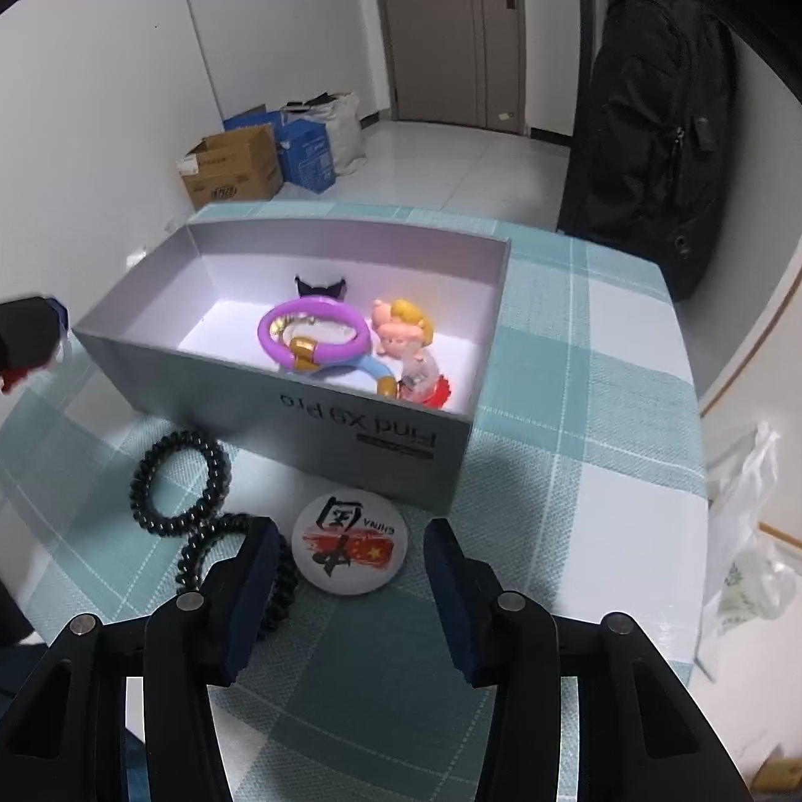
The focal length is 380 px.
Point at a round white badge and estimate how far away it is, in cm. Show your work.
Pixel: (348, 538)
Edges: (295, 524), (403, 560)
Span in the image = √((403 - 295)² + (560 - 524)²) = 114 px
Real span ≈ 4.1 cm
Depth = focal length × real span / span in the image = 380 × 4.1 / 114 = 13.7 cm
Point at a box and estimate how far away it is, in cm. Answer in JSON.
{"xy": [235, 165], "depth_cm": 85.4}
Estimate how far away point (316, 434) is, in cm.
12.3
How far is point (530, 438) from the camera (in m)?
0.153
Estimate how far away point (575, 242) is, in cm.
23.5
